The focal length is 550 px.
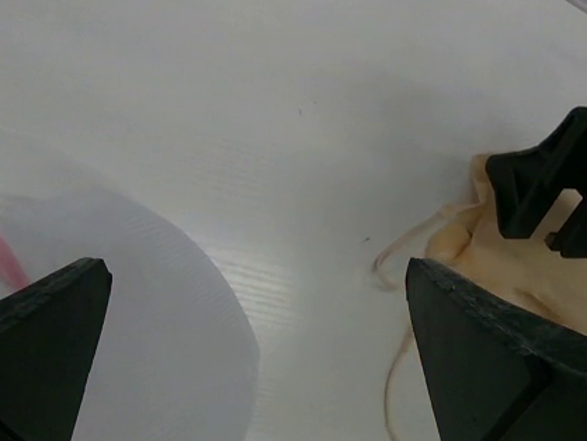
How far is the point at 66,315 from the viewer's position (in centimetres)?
12.1

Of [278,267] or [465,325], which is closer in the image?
[465,325]

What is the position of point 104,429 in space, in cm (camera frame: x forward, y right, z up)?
(29.0, -10.1, -11.1)

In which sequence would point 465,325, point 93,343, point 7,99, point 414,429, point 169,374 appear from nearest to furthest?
point 465,325
point 93,343
point 7,99
point 169,374
point 414,429

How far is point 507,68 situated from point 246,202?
0.920 feet

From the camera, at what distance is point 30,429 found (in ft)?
0.341

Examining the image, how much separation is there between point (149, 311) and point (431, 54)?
11.44 inches

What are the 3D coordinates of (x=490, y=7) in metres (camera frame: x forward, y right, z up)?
(0.472, 0.170, 0.183)

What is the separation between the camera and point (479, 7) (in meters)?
0.464

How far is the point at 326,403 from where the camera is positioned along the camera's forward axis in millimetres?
360

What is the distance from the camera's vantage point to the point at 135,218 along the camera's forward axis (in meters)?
0.307

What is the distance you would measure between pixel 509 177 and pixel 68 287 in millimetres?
337

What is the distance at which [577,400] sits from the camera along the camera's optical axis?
6.9 cm

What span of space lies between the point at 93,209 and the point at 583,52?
0.483 meters

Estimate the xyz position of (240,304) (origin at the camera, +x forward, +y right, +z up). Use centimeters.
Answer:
(33.5, -3.2, -5.1)

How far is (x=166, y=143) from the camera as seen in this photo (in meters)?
0.319

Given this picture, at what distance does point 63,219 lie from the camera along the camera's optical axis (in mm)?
287

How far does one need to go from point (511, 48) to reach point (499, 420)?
1.500 feet

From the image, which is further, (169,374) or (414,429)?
(414,429)

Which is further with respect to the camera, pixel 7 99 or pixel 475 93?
pixel 475 93

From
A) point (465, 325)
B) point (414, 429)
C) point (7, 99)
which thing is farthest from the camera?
point (414, 429)

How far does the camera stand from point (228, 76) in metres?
0.342

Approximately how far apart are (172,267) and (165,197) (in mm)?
41
